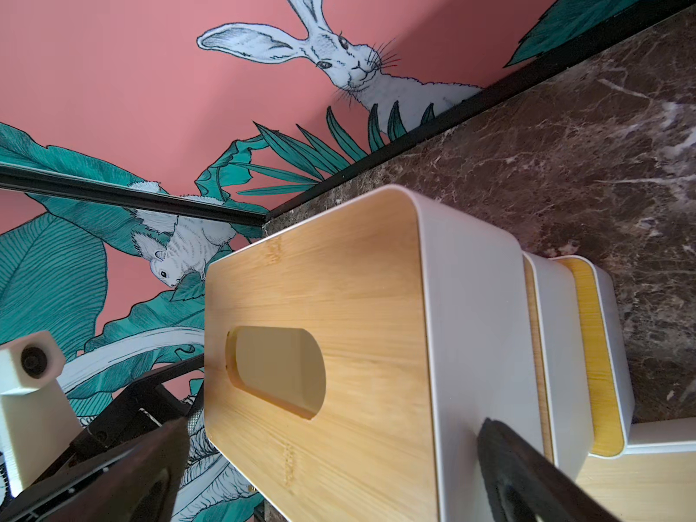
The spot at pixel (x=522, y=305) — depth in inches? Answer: 5.5 in
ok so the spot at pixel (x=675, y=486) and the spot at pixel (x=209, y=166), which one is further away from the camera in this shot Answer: the spot at pixel (x=209, y=166)
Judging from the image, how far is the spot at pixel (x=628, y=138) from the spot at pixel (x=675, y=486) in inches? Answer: 9.9 in
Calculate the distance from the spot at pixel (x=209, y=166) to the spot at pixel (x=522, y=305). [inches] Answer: 22.2 in
